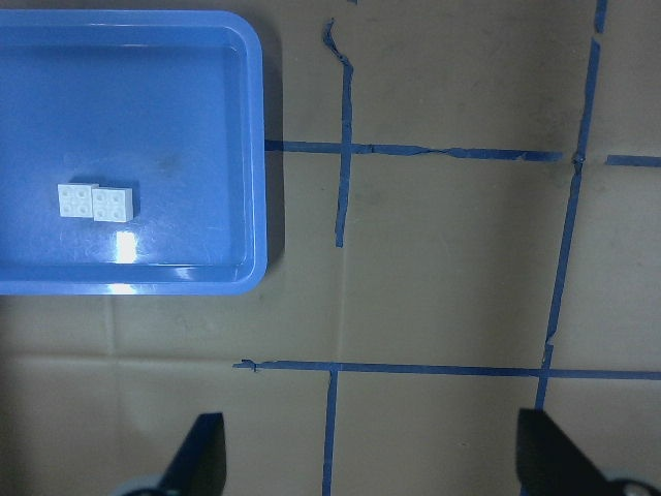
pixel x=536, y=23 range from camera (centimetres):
46
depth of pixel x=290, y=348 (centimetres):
53
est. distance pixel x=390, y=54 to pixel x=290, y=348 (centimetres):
32
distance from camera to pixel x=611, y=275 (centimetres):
52
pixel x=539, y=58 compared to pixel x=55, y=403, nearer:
pixel x=539, y=58
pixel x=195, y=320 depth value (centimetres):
52
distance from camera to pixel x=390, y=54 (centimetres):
46
